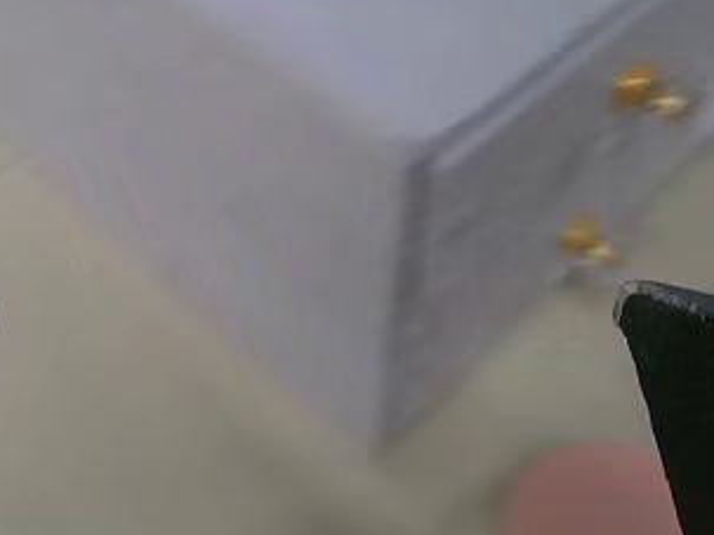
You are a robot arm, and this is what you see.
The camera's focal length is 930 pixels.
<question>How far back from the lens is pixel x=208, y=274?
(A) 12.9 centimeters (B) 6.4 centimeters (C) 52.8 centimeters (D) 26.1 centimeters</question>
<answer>D</answer>
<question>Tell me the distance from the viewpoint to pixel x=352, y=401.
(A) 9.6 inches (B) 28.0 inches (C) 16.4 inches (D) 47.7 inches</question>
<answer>A</answer>
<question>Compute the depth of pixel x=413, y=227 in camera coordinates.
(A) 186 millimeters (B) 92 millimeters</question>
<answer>A</answer>
